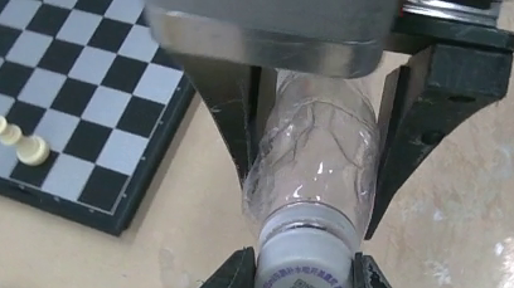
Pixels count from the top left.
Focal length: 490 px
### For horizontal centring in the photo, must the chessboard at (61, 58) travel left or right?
right

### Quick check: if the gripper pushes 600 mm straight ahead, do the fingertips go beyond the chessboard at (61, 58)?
yes

